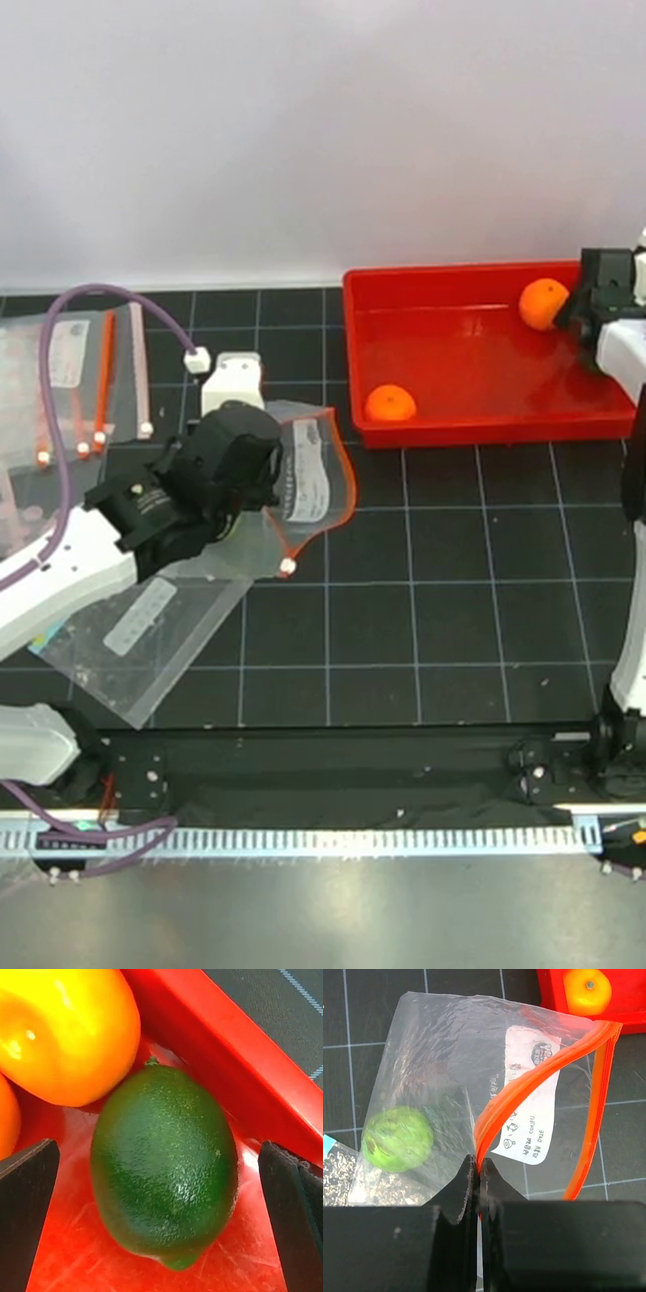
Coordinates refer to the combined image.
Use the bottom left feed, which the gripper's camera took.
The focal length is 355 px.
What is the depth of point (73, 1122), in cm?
20.2
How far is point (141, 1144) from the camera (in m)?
0.141
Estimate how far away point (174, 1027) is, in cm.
16.0
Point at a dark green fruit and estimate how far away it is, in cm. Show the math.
Position in the image: (163, 1163)
Edge pixels: (123, 1248), (203, 1088)
Span in the image = √((203 − 123)² + (1248 − 1088)²) = 179 px
True span ≈ 7.5 cm
Depth = focal length × true span ÷ span in the image = 355 × 7.5 ÷ 179 = 14.9 cm
